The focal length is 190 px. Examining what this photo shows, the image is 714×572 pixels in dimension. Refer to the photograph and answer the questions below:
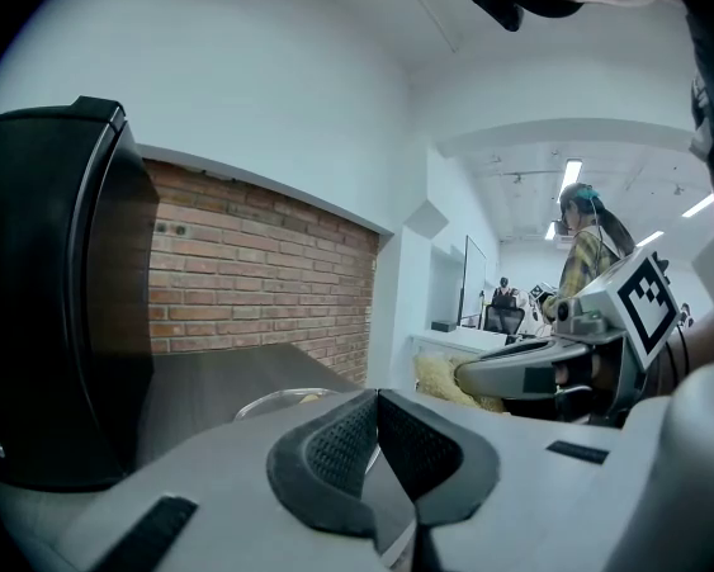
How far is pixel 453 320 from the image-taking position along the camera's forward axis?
198.9 cm

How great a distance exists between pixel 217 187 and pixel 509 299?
113.26 inches

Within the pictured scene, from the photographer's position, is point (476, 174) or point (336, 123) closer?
point (336, 123)

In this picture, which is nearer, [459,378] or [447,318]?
[459,378]

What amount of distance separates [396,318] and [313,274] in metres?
0.579

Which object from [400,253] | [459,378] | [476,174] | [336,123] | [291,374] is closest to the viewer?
[459,378]

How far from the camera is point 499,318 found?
81.89 inches

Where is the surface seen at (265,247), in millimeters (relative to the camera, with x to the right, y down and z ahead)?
(-401, -168, 804)

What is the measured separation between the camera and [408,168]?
1168mm

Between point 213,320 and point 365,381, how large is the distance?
1.063 m

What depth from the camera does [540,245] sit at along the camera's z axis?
11.183 feet

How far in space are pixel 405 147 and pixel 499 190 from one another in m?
2.850

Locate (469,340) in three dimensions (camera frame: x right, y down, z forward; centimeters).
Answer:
(78.8, 38.3, 117.6)

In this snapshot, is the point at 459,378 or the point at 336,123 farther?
the point at 336,123

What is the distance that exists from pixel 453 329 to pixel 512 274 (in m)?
3.913

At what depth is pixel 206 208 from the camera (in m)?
0.617

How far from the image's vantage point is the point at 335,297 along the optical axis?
3.571 ft

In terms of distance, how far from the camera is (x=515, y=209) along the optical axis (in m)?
3.206

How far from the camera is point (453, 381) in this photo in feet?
0.418

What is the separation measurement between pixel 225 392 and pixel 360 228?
1.075m

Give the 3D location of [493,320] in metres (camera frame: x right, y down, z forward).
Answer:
(1.805, 0.448, 2.140)

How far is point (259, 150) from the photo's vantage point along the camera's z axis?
601 mm

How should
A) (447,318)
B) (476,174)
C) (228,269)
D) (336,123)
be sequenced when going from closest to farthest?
(228,269)
(336,123)
(447,318)
(476,174)
